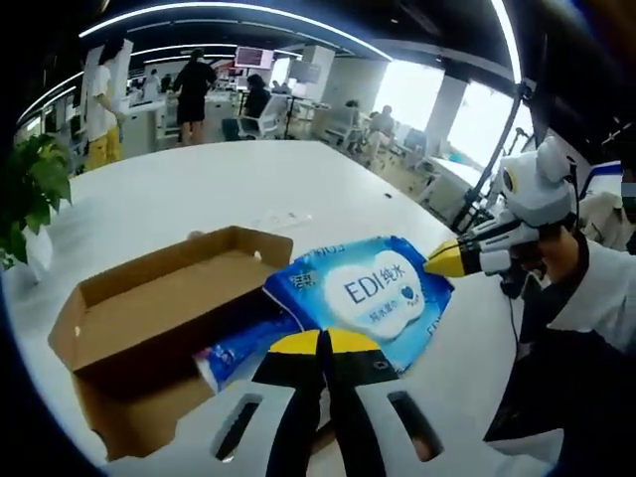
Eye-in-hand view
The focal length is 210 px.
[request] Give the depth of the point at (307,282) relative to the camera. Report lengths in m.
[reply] 0.138
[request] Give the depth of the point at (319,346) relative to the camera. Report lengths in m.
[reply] 0.097
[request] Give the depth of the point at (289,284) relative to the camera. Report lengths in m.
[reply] 0.133
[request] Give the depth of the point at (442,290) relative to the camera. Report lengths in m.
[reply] 0.198
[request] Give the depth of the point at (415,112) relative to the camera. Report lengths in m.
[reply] 3.930
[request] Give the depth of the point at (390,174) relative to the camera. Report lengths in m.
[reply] 3.418
